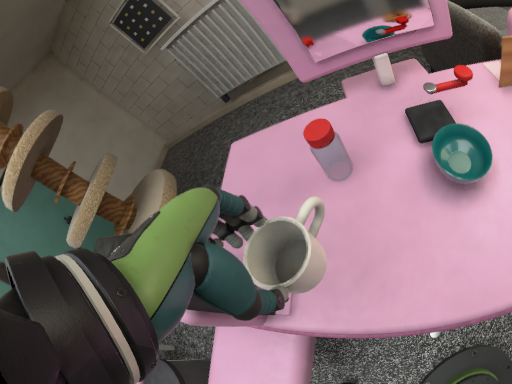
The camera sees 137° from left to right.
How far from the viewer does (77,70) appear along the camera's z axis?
83.49 inches

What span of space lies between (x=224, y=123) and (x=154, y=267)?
2711 millimetres

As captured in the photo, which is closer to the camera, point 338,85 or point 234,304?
point 234,304

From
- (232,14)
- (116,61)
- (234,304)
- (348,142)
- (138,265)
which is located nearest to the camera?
(138,265)

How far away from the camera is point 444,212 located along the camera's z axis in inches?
10.14

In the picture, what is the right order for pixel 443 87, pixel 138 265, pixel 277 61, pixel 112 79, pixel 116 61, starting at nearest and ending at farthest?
pixel 138 265
pixel 443 87
pixel 277 61
pixel 116 61
pixel 112 79

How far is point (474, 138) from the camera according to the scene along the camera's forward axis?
23.2cm

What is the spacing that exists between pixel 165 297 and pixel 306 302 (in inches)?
13.32

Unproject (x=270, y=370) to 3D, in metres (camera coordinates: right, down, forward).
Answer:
(0.040, 0.495, 0.449)

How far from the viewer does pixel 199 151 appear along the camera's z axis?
2649mm

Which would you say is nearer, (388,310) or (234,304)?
(234,304)

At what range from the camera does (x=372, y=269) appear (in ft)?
0.984

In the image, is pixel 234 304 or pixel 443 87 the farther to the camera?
pixel 443 87

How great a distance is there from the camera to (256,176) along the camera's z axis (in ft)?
1.892

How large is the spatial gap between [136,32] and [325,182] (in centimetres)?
257.5

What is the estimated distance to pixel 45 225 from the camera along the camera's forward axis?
4.996 feet

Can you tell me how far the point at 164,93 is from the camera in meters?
2.642

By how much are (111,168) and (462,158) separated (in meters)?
1.503

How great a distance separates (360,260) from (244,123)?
2.185m

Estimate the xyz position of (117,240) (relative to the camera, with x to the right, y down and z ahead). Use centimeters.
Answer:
(-24.5, 8.6, 31.9)

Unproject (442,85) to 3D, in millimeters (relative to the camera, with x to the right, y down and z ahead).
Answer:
(335, -191, 246)

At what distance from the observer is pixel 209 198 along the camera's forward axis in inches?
4.96

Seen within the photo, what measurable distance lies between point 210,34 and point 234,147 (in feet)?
5.395
